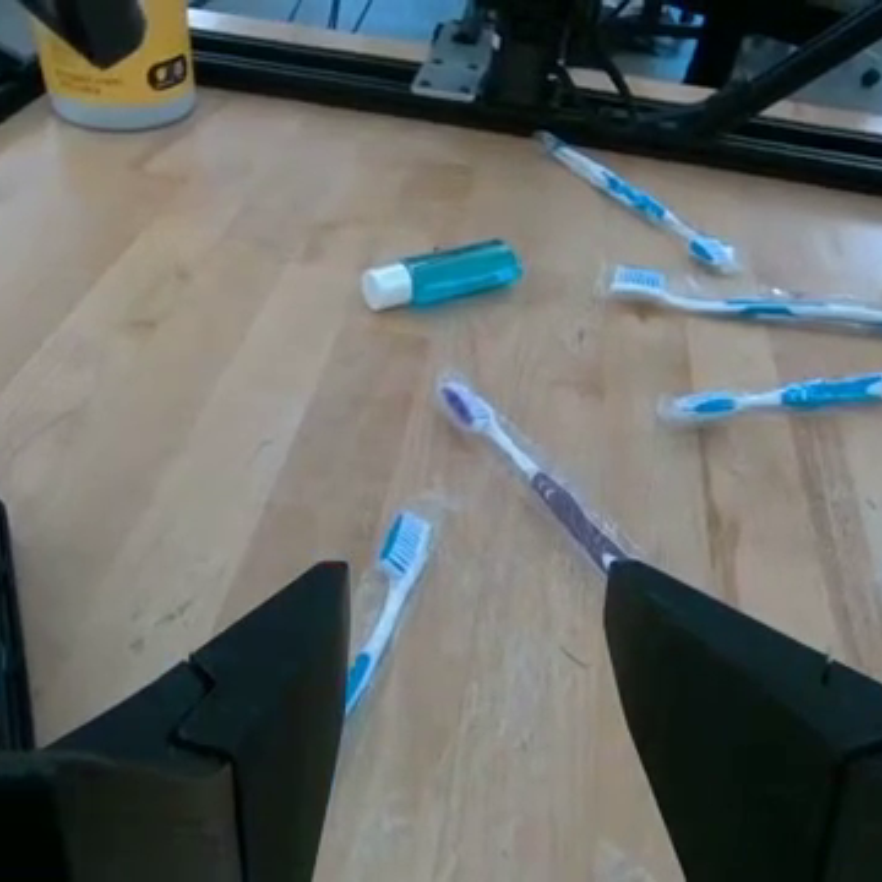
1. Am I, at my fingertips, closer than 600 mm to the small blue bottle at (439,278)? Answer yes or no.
Yes
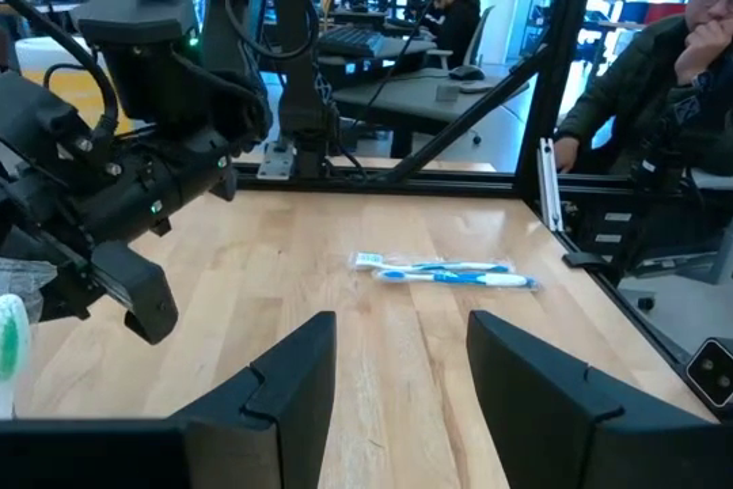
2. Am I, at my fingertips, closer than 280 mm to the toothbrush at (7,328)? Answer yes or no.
Yes
